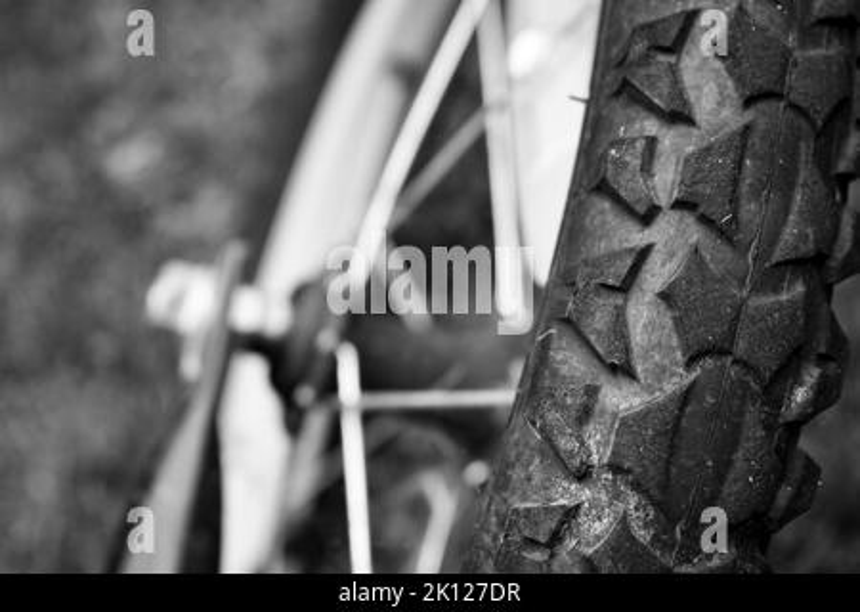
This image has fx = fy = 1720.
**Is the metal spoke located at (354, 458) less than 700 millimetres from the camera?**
Yes.

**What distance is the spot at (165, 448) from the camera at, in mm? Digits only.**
360

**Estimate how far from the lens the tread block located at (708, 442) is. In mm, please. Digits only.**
259

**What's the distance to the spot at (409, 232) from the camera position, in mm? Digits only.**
504

